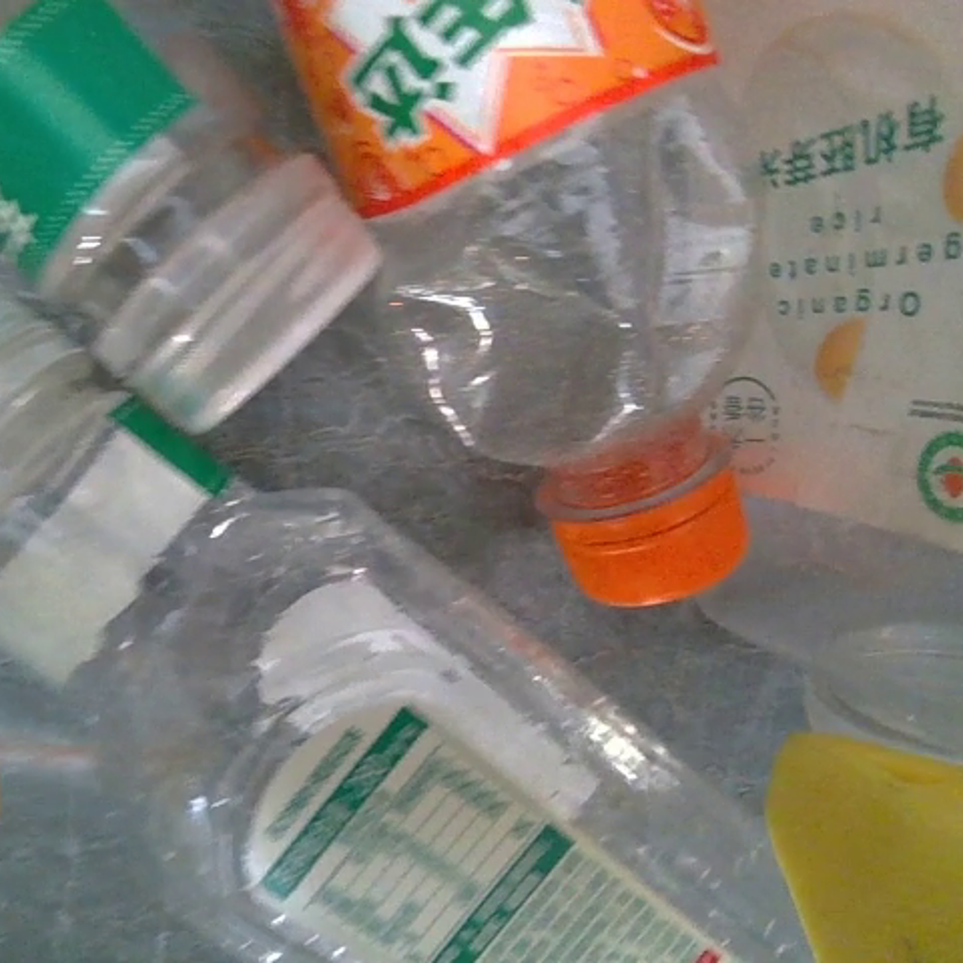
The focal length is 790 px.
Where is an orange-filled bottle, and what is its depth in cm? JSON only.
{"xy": [534, 151], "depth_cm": 9.1}
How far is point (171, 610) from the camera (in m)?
0.11
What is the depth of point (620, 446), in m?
0.12
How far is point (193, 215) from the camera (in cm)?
9.3
